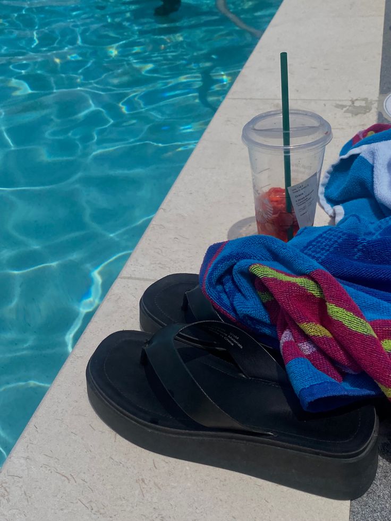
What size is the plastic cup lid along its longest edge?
9.5 centimetres
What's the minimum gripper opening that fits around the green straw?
0.7 centimetres
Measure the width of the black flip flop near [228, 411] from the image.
11.9 centimetres
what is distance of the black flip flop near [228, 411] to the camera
74.0 centimetres
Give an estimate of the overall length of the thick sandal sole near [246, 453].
26.0 centimetres
